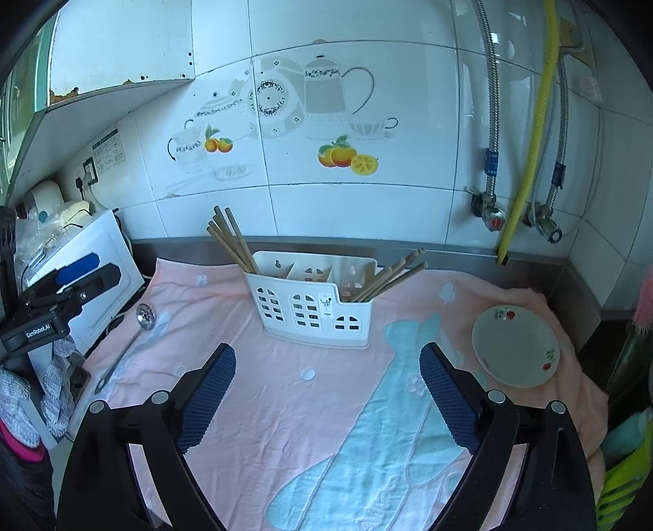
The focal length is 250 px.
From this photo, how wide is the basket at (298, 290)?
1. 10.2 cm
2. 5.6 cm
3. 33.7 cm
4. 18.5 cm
4. 18.5 cm
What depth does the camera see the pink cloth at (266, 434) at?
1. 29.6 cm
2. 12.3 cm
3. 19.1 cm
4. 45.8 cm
1. 29.6 cm
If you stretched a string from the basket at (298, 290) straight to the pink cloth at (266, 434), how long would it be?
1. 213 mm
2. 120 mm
1. 213 mm
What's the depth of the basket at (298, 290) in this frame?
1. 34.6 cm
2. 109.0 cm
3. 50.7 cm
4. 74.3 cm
1. 34.6 cm
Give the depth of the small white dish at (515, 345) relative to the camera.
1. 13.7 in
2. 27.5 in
1. 13.7 in
